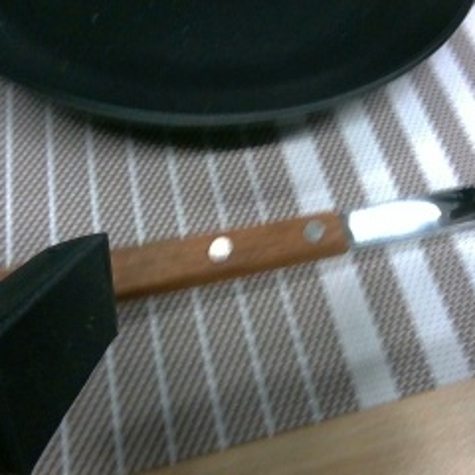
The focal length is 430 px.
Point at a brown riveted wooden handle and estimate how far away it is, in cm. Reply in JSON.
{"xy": [163, 266], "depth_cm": 11.6}
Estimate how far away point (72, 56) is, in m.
0.14
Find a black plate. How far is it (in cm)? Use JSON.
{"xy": [151, 62], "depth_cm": 15.4}
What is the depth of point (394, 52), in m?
0.14
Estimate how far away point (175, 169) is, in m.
0.14
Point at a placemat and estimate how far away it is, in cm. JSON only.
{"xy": [246, 359], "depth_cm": 11.9}
